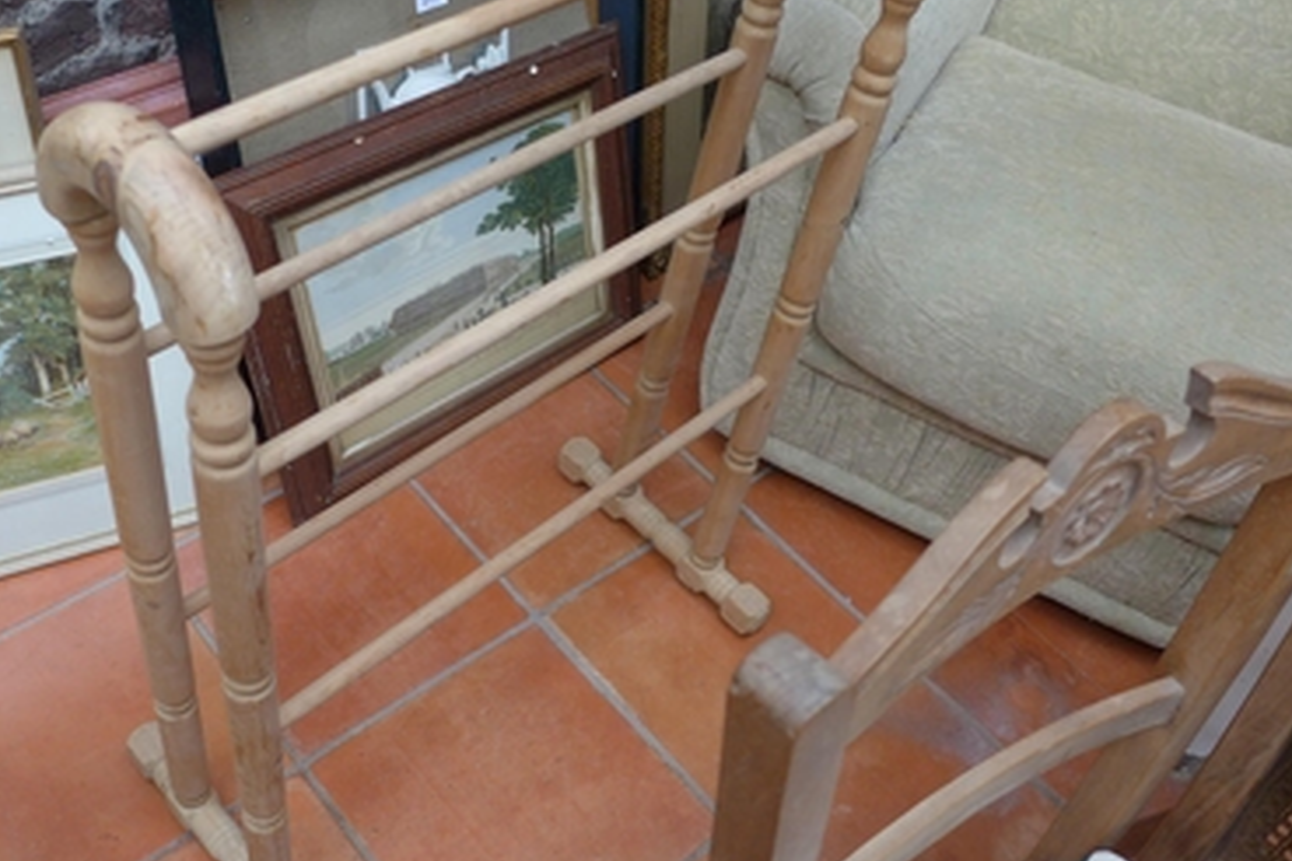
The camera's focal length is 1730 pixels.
Give me the depth of the carved wooden scroll detail near 1094,505. I need it in metres. Leave out the unit.
Answer:
1.04
Distance of the dark wood picture frame near 397,176 relative to the carved wooden scroll detail near 1094,505 (metres)? Leave out the unit.
Answer:
0.93
In the real world, how long is the dark wood picture frame near 397,176 (metres)? Leave out the unit.
Answer:
0.56
